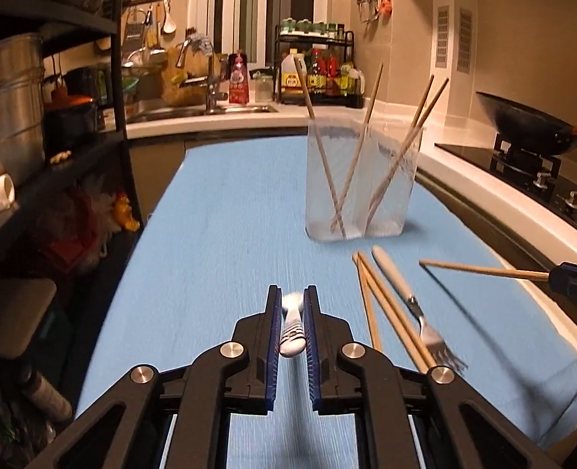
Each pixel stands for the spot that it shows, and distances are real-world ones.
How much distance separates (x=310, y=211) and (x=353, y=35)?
4.485 ft

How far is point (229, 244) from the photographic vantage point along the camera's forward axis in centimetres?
36.6

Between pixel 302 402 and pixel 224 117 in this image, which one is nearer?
pixel 302 402

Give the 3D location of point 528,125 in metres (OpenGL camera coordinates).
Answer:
(0.534, 0.235, -0.446)

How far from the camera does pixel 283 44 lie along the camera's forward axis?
4.043 feet

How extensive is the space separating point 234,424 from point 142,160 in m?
0.98

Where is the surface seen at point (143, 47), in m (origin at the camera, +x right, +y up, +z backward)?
(-0.753, 0.943, -1.123)

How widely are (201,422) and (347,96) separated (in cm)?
147.9

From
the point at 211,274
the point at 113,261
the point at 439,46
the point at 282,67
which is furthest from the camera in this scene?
the point at 282,67

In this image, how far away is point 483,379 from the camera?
0.613 feet

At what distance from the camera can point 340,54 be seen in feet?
4.30

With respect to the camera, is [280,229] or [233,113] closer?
[280,229]

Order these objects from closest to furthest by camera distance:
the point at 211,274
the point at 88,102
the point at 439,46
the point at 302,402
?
the point at 302,402
the point at 211,274
the point at 88,102
the point at 439,46

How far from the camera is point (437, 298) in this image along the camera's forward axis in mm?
280

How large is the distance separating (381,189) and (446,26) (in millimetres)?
1092

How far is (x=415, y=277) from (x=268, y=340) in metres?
0.27

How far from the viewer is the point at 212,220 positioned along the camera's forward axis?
1.374ft

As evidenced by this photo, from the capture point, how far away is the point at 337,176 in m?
0.34

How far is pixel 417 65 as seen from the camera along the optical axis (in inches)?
40.16

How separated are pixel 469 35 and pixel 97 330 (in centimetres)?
165.1

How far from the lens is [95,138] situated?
0.72 meters

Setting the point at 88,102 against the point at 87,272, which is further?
the point at 87,272

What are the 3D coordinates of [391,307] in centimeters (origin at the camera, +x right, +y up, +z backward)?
(10.2, -7.3, -27.1)
